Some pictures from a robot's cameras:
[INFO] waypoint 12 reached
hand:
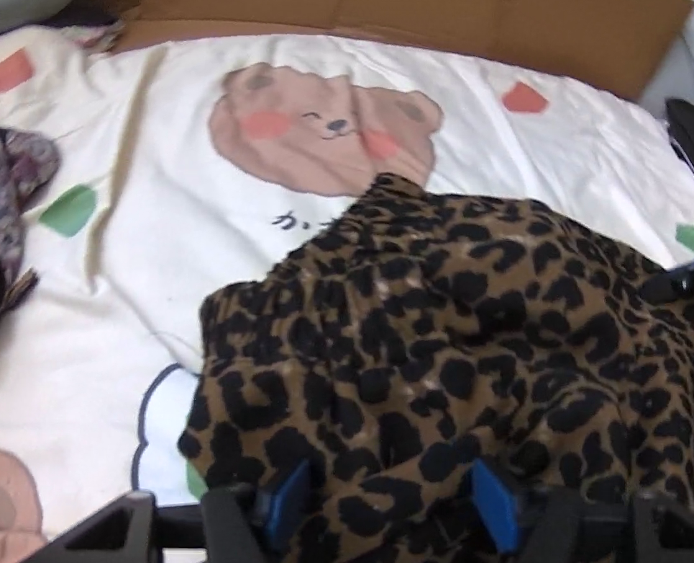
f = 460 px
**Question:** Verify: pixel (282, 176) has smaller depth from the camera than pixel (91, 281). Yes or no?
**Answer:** no

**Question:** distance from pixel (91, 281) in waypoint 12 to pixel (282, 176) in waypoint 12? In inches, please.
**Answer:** Estimated: 6 inches.

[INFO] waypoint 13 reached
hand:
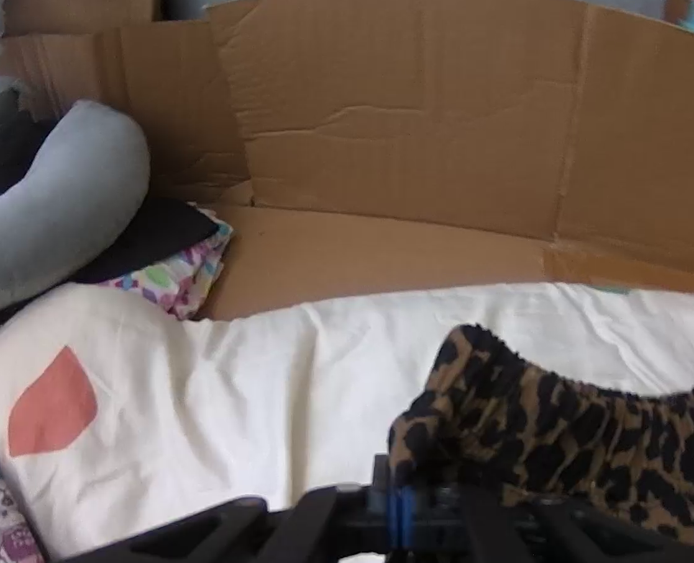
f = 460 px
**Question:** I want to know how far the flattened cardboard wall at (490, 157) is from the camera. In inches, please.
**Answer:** Roughly 14 inches from the viewpoint.

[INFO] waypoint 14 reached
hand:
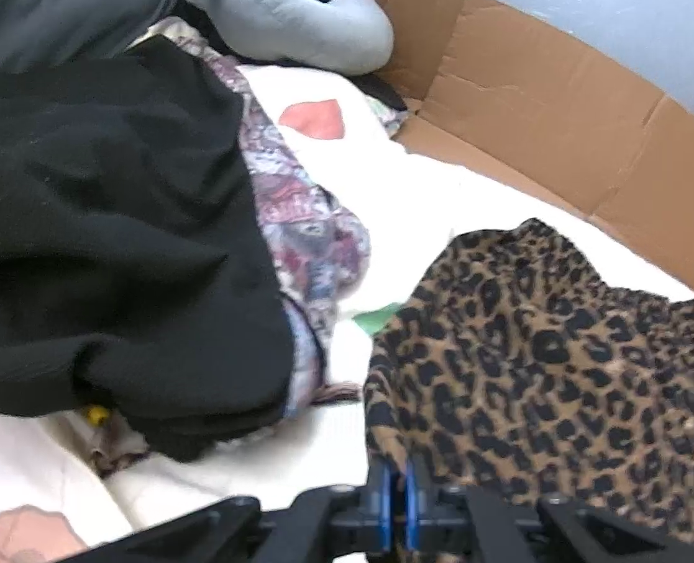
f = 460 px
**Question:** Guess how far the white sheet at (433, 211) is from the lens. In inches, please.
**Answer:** Around 16 inches.

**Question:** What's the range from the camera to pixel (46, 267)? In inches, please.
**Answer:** Estimated at 7 inches.

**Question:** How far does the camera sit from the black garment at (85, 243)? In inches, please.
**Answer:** It's roughly 7 inches from the lens.

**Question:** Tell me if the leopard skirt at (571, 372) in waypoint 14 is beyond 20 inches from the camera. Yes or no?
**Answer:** no

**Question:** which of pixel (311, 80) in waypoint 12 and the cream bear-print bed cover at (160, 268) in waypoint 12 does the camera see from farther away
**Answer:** Farther: pixel (311, 80) in waypoint 12

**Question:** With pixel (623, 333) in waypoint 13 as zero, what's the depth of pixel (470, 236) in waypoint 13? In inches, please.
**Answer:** Pixel (470, 236) in waypoint 13 is farther by 5 inches.

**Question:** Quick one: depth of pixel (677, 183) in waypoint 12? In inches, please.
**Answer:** I'd say 17 inches.

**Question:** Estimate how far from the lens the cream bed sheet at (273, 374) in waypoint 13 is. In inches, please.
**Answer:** Somewhere near 11 inches.

